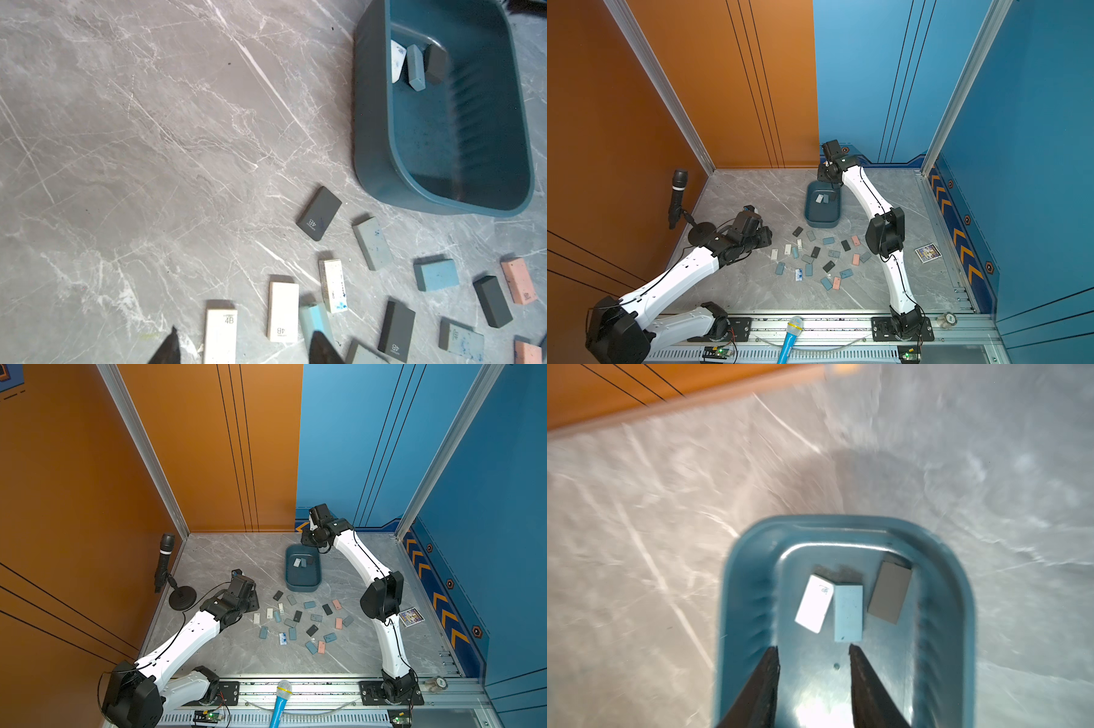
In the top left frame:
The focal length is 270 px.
In the photo, the erasers at [219, 341] is found to the left of the gripper.
The gripper's remaining advance to be level with the erasers at [219, 341] is 7 cm.
